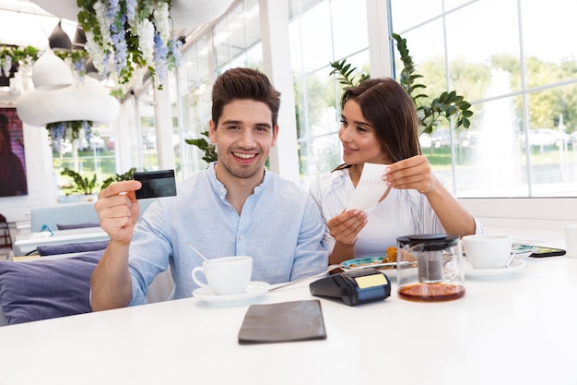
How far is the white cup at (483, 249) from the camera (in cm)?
123.6
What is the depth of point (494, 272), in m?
1.202
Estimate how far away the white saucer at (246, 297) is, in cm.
112.0
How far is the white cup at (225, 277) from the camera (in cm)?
113.6
